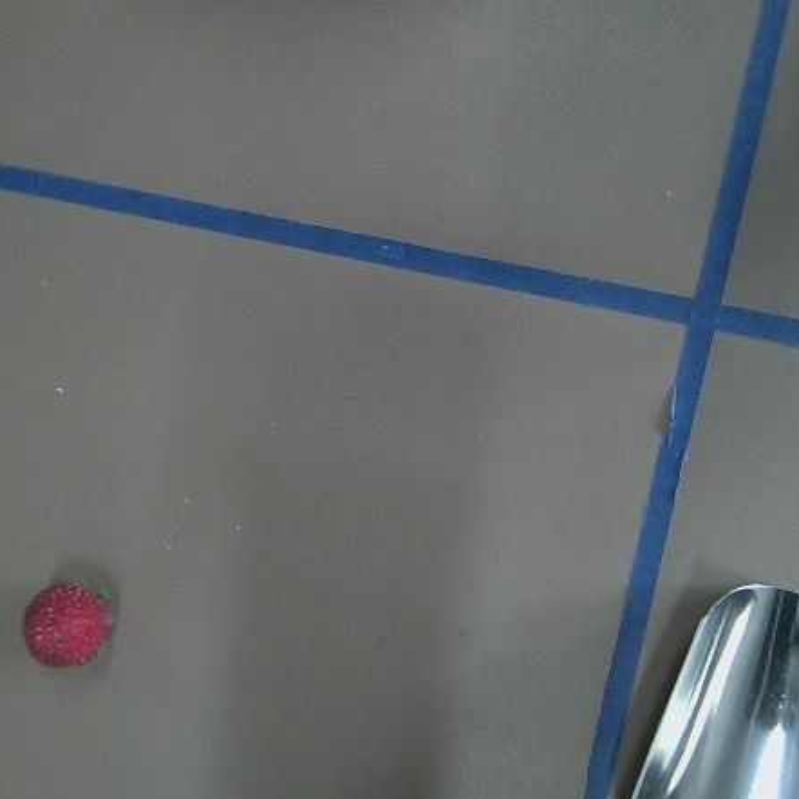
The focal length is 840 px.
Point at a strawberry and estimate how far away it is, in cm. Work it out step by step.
Pixel: (69, 626)
Edge pixels: (67, 579), (67, 667)
Apparent span = 667 - 579 = 88 px
Real span: about 3.4 cm
Depth = focal length * real span / apparent span = 840 * 3.4 / 88 = 32.5 cm
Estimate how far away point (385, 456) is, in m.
0.325
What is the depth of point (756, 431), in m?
0.312
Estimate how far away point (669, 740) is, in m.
0.311
